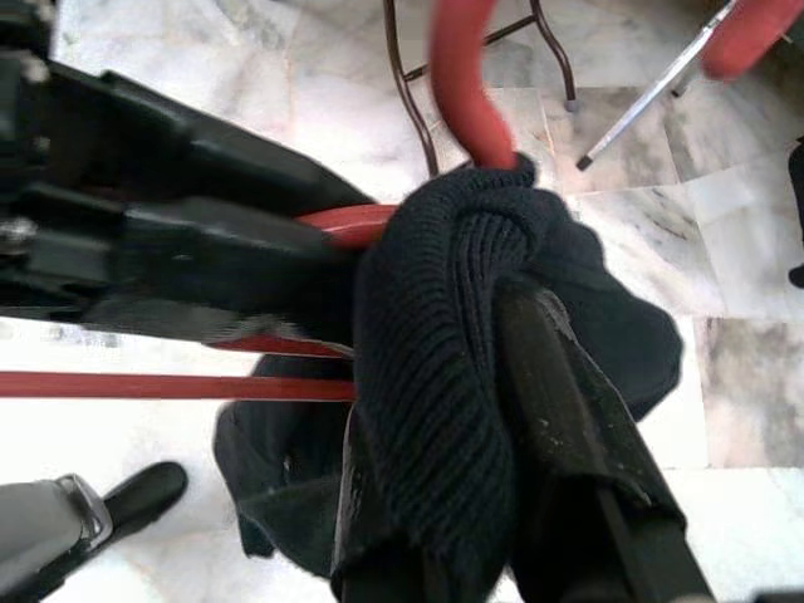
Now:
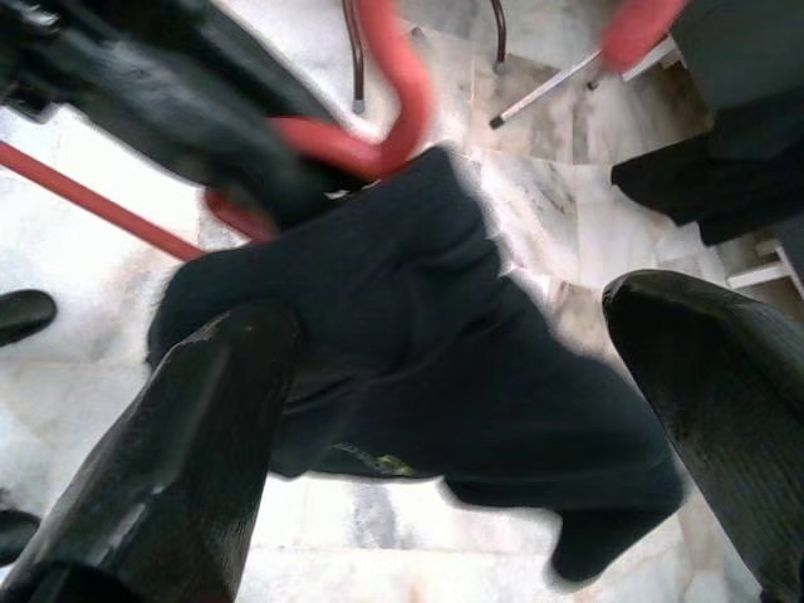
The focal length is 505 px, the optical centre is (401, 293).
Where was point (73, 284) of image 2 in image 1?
[198, 447]
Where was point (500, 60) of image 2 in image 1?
[571, 98]
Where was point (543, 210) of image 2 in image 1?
[661, 242]
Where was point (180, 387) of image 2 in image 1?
on the gripper
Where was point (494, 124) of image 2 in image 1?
[582, 166]
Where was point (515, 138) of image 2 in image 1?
[609, 173]
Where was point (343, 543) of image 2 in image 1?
out of view
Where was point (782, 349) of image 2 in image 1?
on the gripper
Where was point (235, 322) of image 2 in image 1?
on the gripper
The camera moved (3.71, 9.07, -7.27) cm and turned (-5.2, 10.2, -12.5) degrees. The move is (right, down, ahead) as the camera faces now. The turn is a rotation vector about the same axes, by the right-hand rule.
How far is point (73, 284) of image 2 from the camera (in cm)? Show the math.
Same point in image 1: (198, 447)
Lens distortion: small
Without the rotation = (198, 447) rotated by (5.2, -10.2, 12.5) degrees = (63, 350)
Parallax in y = 350 - 284 = 66 px
Pixels from centre = 350 - 293 = 57 px
Depth = (focal length * move down - pixels from centre * move ahead) / parallax = (505 * 9.07 - 57 * (-7.27)) / 66 = (4580.35 - (-414.39)) / 66 = 4994.74 / 66 = 75.7 cm
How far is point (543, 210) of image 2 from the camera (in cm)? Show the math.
Same point in image 1: (661, 242)
Lens distortion: small
Without the rotation = (661, 242) rotated by (5.2, -10.2, 12.5) degrees = (567, 246)
Parallax in y = 246 - 210 = 36 px
Pixels from centre = 246 - 293 = -47 px
Depth = (focal length * move down - pixels from centre * move ahead) / parallax = (505 * 9.07 - (-47) * (-7.27)) / 36 = (4580.35 - 341.69) / 36 = 4238.66 / 36 = 117.7 cm
